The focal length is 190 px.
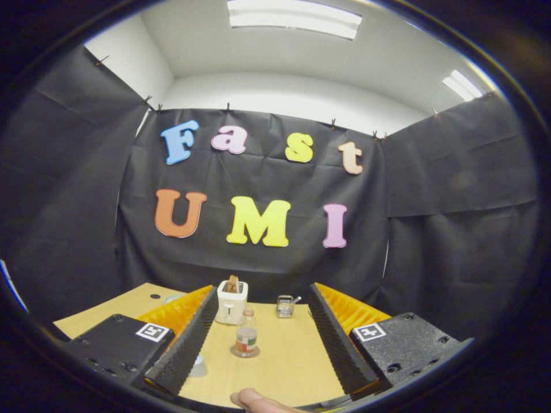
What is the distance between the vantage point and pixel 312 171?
1.172 metres

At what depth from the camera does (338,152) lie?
1.245 meters

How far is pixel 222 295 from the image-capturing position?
0.593 meters

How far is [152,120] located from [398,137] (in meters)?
1.883

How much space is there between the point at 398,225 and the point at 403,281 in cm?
44.6

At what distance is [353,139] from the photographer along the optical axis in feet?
4.282

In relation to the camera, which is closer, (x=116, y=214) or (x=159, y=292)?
(x=159, y=292)

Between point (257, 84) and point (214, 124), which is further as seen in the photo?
point (257, 84)

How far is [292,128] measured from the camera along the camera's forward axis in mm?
1220

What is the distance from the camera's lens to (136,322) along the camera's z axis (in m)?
0.056

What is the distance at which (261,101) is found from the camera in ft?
4.144

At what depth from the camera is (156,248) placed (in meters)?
0.894

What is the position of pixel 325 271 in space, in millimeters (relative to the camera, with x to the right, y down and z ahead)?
(309, 446, 1047)

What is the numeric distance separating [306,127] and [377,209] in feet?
2.743

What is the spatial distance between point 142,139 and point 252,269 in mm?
1223

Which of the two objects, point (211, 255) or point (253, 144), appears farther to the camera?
point (253, 144)

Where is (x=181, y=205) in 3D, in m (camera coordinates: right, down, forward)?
(-0.537, -0.010, 0.981)

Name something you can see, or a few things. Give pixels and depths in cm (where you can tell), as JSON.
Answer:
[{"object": "small clear plastic bottle", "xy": [247, 339]}, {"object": "wooden table", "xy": [287, 366]}, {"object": "cup", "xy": [196, 364]}, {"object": "white toaster", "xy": [231, 302], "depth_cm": 56.5}]
